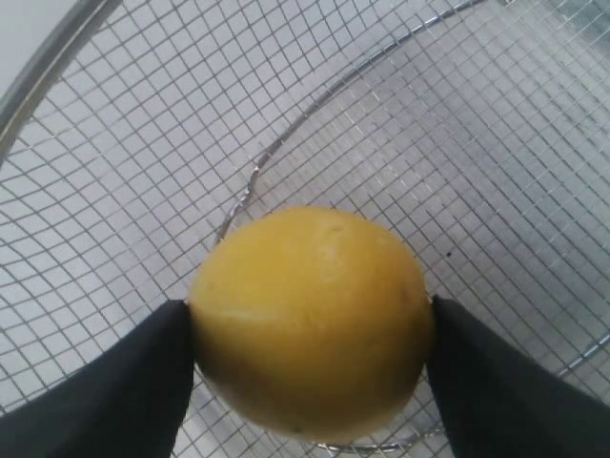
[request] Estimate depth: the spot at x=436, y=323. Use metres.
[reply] about 0.11m
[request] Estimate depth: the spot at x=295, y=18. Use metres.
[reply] about 0.18m
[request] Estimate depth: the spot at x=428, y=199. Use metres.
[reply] about 0.18m
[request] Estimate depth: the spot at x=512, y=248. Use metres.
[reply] about 0.17m
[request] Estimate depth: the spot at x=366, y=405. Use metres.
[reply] about 0.07m
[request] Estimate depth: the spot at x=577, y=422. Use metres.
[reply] about 0.07m
